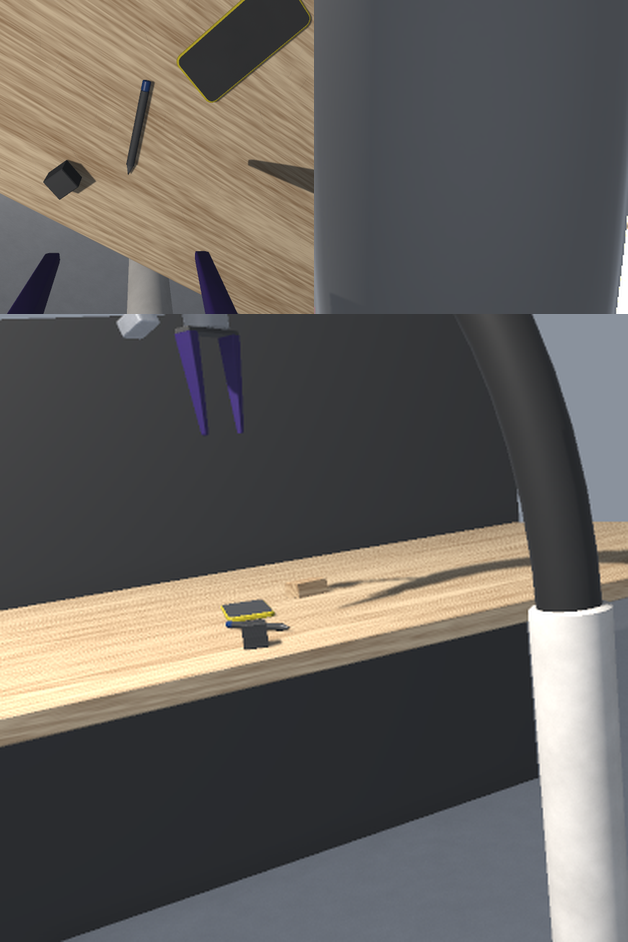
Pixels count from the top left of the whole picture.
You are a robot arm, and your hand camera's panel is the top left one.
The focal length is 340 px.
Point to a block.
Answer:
(63,180)

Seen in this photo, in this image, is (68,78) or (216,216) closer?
(68,78)

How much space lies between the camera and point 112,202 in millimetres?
461

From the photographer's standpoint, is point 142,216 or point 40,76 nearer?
point 40,76

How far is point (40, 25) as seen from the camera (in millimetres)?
375

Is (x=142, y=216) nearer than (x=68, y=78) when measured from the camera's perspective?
No

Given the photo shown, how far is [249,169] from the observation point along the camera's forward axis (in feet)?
1.49

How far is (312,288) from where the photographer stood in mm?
533

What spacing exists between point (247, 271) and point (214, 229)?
9.3cm

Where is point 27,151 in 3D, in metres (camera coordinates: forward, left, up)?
(0.428, 0.162, 0.007)

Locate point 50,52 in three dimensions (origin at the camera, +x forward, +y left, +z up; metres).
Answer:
(0.386, 0.120, 0.119)

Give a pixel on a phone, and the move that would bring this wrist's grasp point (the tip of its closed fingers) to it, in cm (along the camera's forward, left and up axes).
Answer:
(241, 44), offset (20.7, -10.9, 17.8)

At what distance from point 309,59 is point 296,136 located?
0.09 meters

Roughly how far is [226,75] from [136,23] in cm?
11.6

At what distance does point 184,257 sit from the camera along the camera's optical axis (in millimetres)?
500

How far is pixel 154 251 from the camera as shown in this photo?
493mm

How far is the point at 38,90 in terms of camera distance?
0.40 meters

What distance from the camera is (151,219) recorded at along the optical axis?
0.47m

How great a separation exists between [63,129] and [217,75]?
19.5 centimetres

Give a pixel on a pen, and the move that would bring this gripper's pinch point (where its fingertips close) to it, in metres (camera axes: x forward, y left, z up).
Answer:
[138,124], offset (0.233, 0.007, 0.091)
